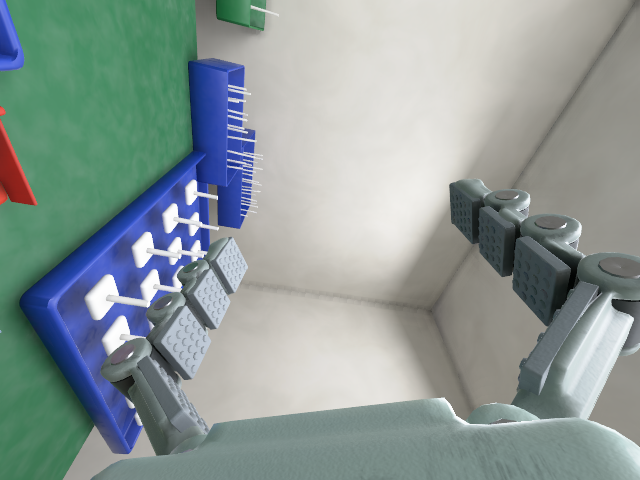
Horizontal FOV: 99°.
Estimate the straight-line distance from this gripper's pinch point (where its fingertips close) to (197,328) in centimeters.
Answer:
8.2

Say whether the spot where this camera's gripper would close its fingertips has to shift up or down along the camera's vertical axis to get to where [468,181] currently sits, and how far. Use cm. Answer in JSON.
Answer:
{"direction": "up", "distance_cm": 2.1}

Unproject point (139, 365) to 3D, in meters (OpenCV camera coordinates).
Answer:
(-0.057, 0.039, 0.086)

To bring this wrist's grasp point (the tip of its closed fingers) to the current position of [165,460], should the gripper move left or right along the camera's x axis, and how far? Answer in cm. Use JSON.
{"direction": "left", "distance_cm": 3.5}

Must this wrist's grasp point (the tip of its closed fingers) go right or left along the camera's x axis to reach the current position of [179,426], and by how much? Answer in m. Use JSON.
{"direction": "left", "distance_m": 0.045}

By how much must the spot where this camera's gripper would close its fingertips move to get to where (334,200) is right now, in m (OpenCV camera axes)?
(0.093, -0.275, 1.800)

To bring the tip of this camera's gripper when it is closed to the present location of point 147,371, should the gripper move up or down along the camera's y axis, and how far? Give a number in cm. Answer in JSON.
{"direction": "down", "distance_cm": 4.6}

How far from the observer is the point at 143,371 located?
0.083 meters

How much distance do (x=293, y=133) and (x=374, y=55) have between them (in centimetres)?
60.2

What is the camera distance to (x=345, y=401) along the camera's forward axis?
1.787m

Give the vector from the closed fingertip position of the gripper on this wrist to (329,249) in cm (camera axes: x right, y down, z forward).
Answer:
(6.6, 8.2, 205.5)

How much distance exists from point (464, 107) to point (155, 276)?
178.0 centimetres

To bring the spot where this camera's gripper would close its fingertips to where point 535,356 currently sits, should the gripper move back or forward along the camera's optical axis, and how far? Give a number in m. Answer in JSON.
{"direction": "back", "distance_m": 0.094}

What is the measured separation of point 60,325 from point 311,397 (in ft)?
5.253

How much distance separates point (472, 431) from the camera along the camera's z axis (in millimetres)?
37

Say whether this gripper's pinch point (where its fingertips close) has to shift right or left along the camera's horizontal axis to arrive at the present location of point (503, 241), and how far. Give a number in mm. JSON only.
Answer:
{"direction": "right", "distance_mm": 54}

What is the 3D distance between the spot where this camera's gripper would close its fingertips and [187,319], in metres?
0.084

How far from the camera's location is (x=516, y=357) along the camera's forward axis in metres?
1.644

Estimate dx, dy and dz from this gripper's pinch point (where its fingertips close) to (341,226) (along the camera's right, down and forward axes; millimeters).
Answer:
(153, -96, 1928)

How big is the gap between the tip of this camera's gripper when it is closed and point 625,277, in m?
0.106
